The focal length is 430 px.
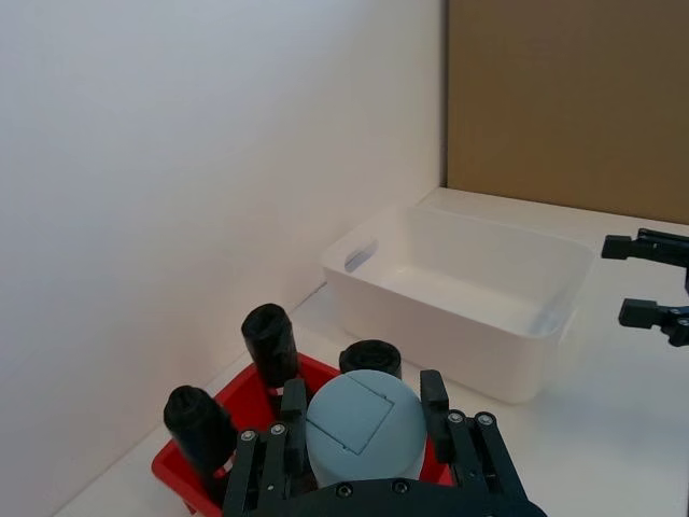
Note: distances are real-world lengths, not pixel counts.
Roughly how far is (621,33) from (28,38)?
2.606 ft

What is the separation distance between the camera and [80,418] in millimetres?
421

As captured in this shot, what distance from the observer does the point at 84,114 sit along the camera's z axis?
0.366m

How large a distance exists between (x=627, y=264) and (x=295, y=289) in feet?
1.707

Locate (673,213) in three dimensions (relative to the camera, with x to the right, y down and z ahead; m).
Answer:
(0.577, -0.069, 0.741)

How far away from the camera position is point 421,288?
2.158ft

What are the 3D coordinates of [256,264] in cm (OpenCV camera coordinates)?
(-12.1, 1.5, 57.6)

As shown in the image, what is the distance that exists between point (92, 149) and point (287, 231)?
28.2 cm

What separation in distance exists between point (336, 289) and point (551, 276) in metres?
0.284

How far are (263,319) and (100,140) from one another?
0.219 meters

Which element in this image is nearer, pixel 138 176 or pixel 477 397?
pixel 138 176

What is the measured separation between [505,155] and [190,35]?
656 millimetres

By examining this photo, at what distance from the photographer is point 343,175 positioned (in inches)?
27.17

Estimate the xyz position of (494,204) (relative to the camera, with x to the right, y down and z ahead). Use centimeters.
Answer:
(31.1, -10.2, 88.7)

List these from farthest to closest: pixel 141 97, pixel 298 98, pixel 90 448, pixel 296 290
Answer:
pixel 296 290
pixel 298 98
pixel 90 448
pixel 141 97

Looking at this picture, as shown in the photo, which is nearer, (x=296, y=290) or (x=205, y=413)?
(x=205, y=413)

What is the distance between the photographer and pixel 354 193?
2.378ft

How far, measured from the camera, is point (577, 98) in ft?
2.461

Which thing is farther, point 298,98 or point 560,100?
point 560,100

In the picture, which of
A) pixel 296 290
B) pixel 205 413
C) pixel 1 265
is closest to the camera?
pixel 205 413

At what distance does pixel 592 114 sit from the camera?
74.7cm

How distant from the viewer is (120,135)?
394 millimetres

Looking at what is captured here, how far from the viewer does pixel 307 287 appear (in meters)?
0.677
